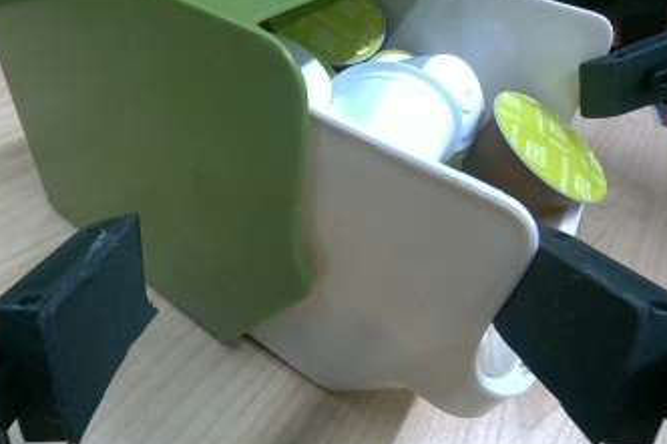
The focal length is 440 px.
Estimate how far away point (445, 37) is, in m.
0.187
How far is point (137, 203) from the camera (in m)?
0.157
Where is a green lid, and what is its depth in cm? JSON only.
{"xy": [551, 147], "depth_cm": 15.6}
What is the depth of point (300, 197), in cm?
10.0
